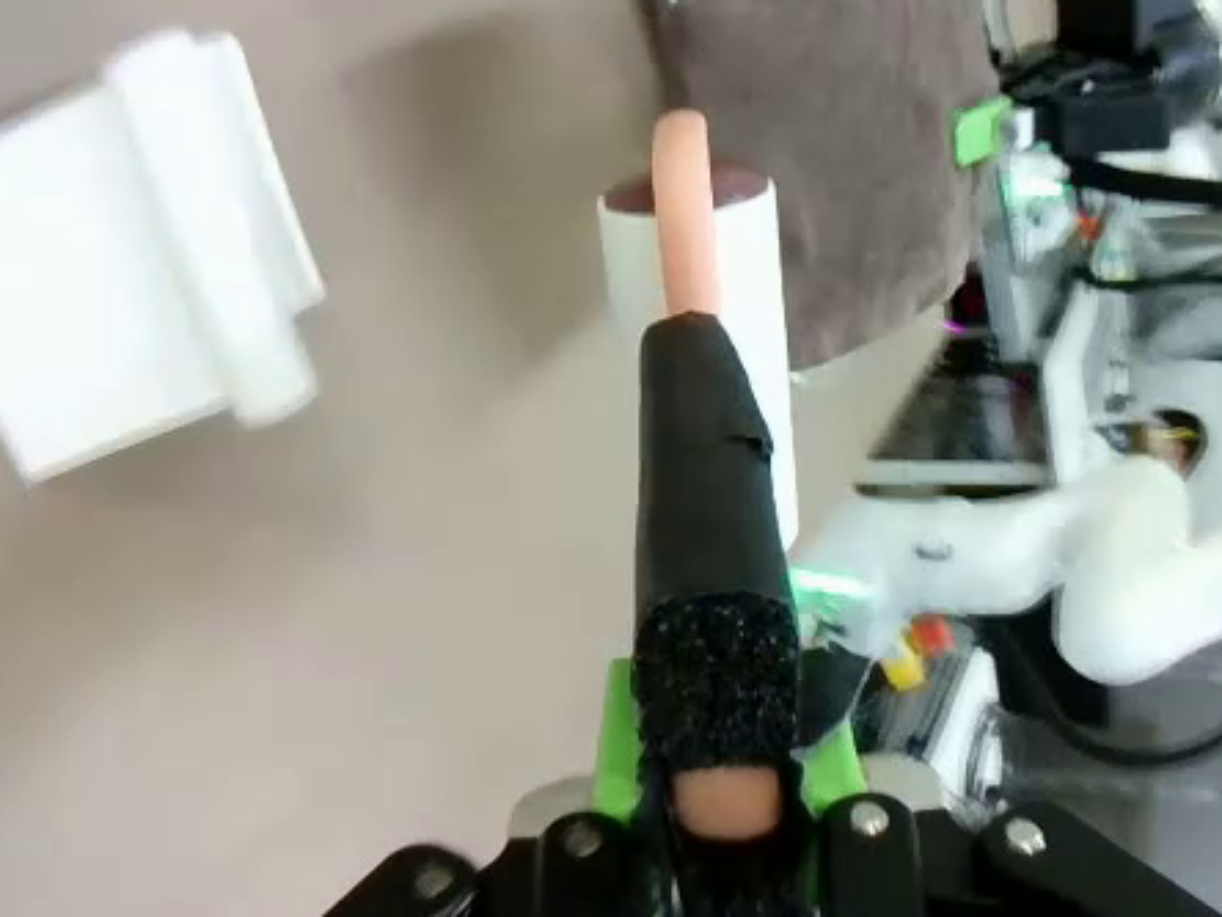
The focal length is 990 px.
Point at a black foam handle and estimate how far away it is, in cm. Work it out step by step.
Location: (708, 510)
Edges: (642, 469), (769, 469)
Apparent size = 769 − 642 = 127 px
Physical size ≈ 1.7 cm
Distance from the camera = focal length × physical size / apparent size = 990 × 1.7 / 127 = 13.3 cm
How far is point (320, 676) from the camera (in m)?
0.368
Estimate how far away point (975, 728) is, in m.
1.348
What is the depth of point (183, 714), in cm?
31.0
